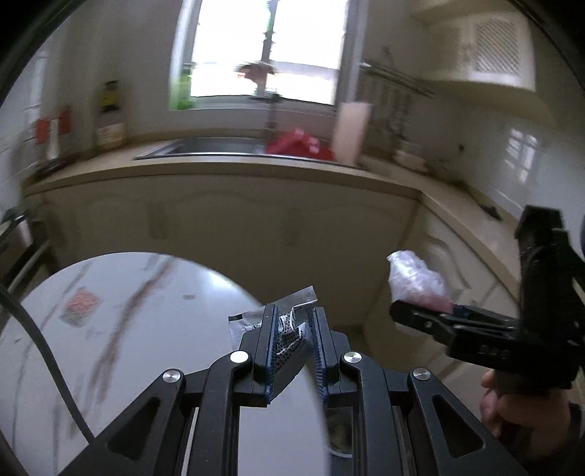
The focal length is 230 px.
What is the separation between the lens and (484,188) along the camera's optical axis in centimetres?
89.5

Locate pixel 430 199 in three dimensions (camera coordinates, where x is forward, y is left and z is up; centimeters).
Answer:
(65.0, -45.0, 19.4)

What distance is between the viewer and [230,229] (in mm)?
676

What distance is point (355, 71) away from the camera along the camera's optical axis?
0.837 m

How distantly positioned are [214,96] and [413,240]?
109.5 centimetres

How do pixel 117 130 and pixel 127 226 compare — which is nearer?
pixel 127 226

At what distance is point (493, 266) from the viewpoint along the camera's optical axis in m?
0.407

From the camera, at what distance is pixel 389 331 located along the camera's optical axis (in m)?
0.868

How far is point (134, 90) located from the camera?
2.376 feet

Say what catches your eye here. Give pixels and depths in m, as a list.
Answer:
- bag (415, 280): 0.166 m
- white marble round table (164, 293): 0.276 m

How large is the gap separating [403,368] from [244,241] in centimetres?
72.3

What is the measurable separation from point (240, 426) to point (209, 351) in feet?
0.285

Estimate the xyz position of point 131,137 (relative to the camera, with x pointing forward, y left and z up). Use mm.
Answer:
(860, 808, 609)

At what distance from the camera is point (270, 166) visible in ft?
1.908

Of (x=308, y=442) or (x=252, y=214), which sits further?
(x=252, y=214)

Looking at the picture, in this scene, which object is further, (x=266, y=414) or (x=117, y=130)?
(x=117, y=130)

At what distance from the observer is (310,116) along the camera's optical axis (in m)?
0.973

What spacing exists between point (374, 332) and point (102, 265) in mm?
1010
